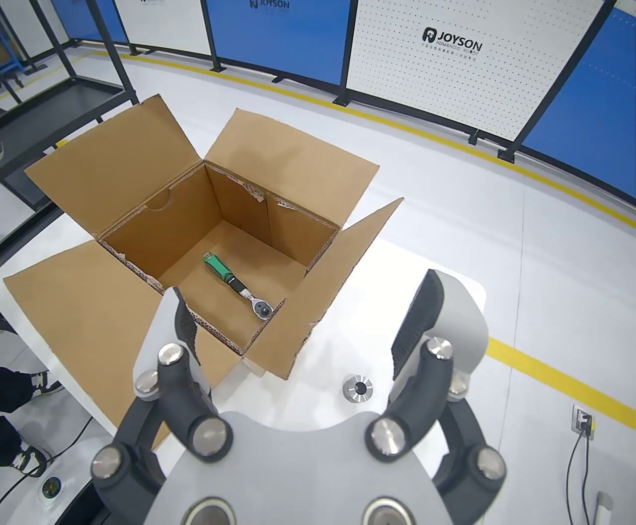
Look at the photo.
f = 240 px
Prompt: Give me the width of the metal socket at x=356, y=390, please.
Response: ~52 millimetres

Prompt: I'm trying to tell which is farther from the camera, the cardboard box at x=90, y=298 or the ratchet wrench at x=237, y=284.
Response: the ratchet wrench

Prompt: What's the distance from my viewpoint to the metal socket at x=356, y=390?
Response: ~405 millimetres

